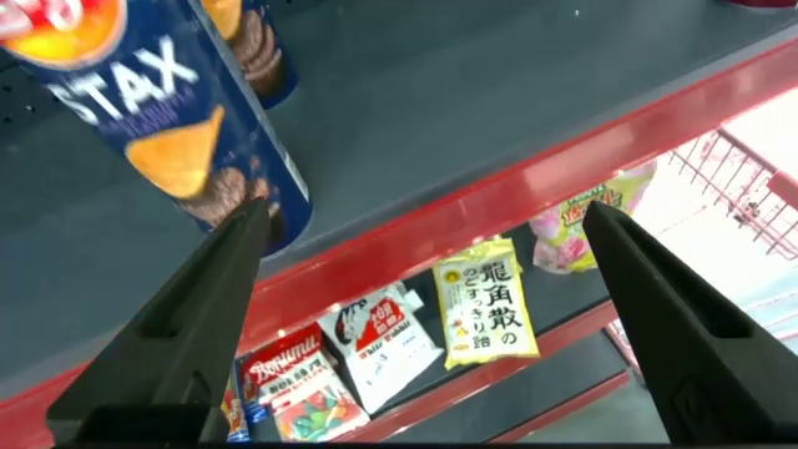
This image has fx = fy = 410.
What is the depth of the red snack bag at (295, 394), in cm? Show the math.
Real size ≈ 10.1 cm
Edge pixels: (271, 408), (335, 374)
Size in the image = √((335 - 271)² + (408 - 374)²) = 72 px
Depth = focal length · real size / size in the image = 410 · 10.1 / 72 = 57.5 cm
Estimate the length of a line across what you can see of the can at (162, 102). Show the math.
Real size ≈ 6.4 cm
Edge pixels: (118, 151), (221, 39)
Size in the image = √((221 - 118)² + (151 - 39)²) = 152 px
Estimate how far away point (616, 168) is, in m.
0.28
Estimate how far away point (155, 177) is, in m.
0.19
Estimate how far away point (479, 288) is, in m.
0.62
